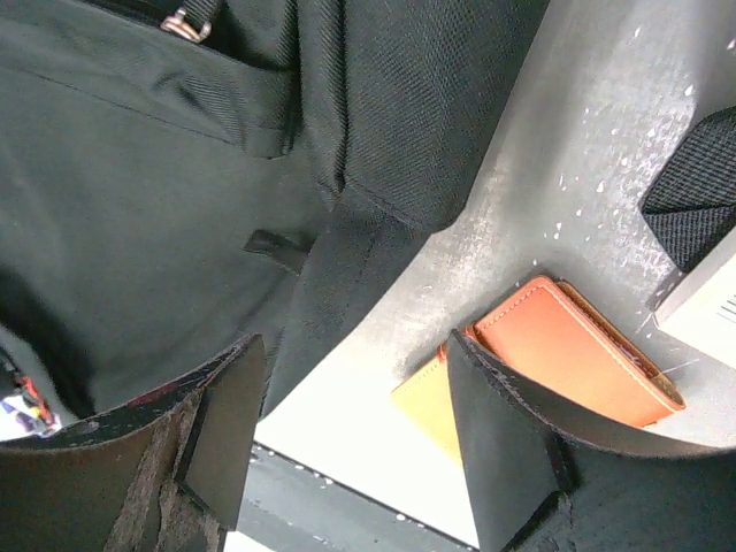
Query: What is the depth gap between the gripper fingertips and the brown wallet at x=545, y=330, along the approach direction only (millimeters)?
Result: 23 mm.
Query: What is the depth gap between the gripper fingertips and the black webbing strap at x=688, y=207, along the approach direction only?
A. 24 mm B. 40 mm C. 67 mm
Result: B
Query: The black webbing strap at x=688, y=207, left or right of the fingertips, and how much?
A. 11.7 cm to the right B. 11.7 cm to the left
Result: A
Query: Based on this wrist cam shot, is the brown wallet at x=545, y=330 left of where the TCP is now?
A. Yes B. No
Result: B
